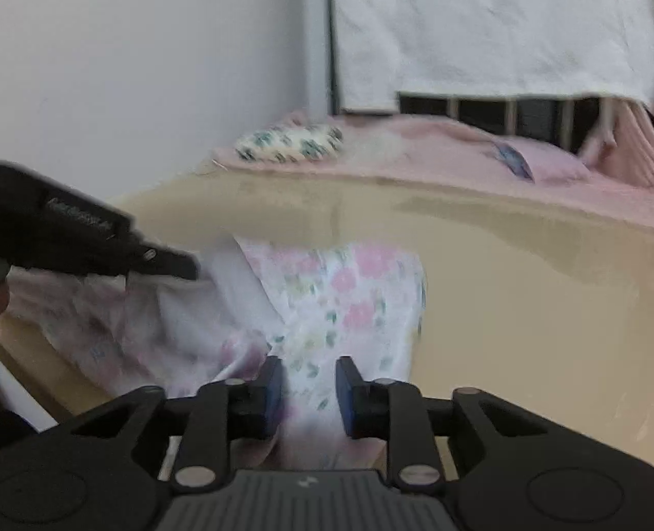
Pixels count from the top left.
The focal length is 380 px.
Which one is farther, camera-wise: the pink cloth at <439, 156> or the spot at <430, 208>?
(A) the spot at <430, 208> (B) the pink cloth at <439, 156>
B
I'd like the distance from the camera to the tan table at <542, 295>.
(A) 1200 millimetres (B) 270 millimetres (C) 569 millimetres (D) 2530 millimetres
B
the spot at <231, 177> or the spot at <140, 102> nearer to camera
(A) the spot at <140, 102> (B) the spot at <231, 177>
A
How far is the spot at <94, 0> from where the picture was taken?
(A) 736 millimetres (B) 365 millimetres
B
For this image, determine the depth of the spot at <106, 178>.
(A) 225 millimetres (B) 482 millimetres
B
